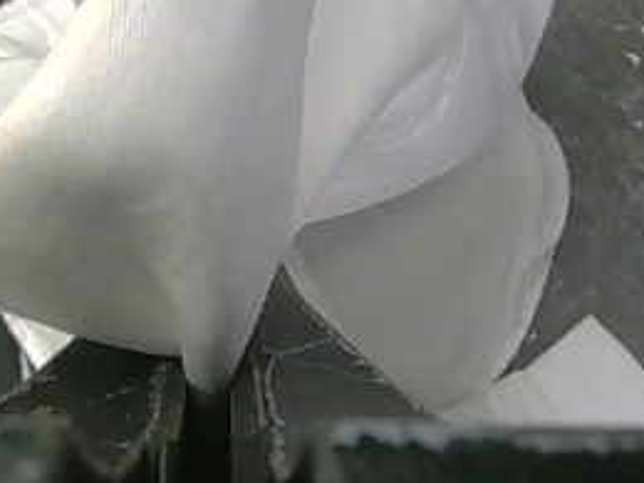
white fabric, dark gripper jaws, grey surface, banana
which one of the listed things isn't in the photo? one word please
banana

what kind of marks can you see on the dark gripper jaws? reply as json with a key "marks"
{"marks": "pale scratches and worn edges"}

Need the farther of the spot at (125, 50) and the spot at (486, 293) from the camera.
spot at (486, 293)

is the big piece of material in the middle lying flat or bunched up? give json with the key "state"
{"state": "bunched up"}

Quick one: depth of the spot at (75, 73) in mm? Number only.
70

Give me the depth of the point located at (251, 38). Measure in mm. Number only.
81

